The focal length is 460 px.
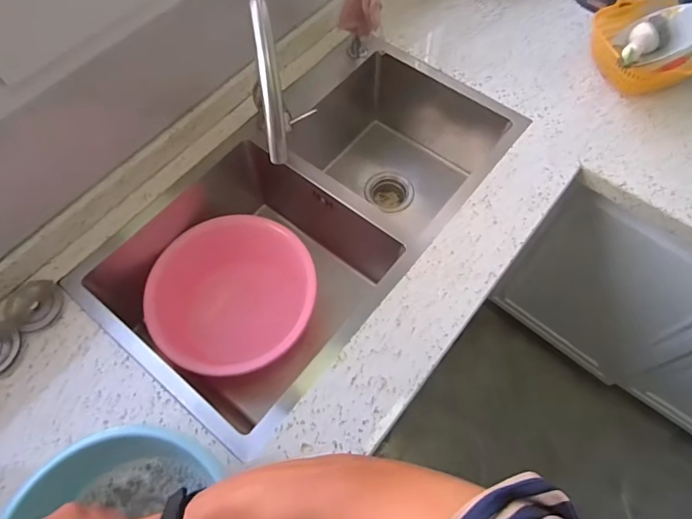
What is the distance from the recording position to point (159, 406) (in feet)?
2.154

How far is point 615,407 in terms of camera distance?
1.447 m

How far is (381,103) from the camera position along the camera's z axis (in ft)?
3.608

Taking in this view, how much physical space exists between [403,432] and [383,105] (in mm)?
962

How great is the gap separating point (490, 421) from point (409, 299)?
84.3cm

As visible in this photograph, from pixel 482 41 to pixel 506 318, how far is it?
0.857m

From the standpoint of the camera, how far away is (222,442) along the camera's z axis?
63.0 cm

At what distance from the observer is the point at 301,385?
672 mm

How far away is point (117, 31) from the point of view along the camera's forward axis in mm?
697

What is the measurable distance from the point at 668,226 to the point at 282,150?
70.6 cm

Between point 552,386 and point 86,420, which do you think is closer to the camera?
point 86,420

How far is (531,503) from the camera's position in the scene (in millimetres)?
249

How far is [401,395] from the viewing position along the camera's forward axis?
0.659 m

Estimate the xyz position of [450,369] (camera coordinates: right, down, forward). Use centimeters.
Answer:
(31.7, 33.4, 140.4)

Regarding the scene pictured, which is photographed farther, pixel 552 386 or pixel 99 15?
pixel 552 386

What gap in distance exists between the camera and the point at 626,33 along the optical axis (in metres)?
0.918

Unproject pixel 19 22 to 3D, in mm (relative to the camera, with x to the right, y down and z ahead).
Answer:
(-396, -287, 564)

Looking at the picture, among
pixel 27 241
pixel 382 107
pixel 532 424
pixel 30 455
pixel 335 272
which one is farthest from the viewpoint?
pixel 532 424

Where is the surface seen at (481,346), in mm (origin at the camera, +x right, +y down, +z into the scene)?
(422, 270, 1435)

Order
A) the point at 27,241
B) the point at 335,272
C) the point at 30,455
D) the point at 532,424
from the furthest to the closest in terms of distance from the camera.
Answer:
the point at 532,424 → the point at 335,272 → the point at 27,241 → the point at 30,455

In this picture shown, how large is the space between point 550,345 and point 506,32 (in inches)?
37.18

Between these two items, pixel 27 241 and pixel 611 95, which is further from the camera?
pixel 611 95

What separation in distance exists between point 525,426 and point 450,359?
304mm
